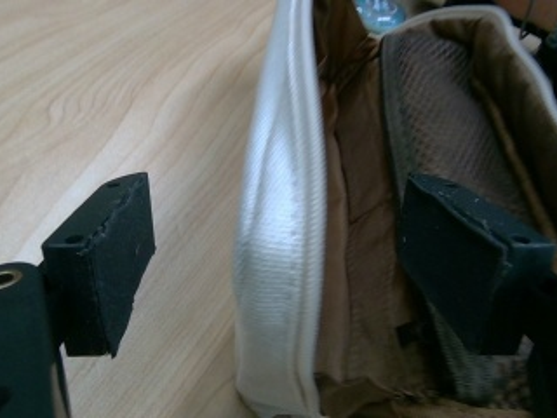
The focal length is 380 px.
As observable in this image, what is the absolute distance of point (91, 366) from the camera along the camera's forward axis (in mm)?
133

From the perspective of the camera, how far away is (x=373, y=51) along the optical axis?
22.8cm

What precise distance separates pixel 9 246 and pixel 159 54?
0.520 ft

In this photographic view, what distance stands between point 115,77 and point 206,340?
6.58 inches

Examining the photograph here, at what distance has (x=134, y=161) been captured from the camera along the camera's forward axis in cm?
19.1

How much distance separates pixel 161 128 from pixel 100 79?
0.05 metres

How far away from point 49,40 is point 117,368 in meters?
0.21

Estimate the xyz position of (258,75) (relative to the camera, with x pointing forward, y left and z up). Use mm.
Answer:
(262, 14, 93)

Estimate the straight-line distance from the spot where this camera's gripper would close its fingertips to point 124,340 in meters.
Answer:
0.08

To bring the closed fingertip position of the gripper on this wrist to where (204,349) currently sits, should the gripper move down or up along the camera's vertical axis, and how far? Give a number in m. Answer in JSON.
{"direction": "down", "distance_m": 0.054}

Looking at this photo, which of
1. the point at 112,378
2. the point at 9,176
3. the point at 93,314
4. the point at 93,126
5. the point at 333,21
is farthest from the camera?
the point at 333,21

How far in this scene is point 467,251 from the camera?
0.08 metres

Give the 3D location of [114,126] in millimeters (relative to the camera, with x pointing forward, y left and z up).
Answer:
(201, 90, 45)

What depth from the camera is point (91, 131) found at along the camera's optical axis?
0.637 ft

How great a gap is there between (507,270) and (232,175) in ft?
0.50

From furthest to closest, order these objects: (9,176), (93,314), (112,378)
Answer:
1. (9,176)
2. (112,378)
3. (93,314)

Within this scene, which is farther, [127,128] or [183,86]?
[183,86]

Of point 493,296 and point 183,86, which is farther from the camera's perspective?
point 183,86

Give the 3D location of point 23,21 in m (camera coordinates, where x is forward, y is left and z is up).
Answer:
(0.230, 0.164, 0.121)

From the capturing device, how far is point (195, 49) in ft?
0.86

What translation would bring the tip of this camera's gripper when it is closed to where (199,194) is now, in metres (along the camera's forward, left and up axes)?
(0.079, 0.042, 0.010)

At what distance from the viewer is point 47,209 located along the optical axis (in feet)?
0.53

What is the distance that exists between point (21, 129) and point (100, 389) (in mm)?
135

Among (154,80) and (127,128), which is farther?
(154,80)

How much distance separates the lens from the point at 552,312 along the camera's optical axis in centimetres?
6.7

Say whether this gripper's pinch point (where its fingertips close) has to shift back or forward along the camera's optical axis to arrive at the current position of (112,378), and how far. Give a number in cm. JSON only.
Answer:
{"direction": "forward", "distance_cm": 2.1}

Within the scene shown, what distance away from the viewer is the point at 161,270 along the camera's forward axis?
0.16m
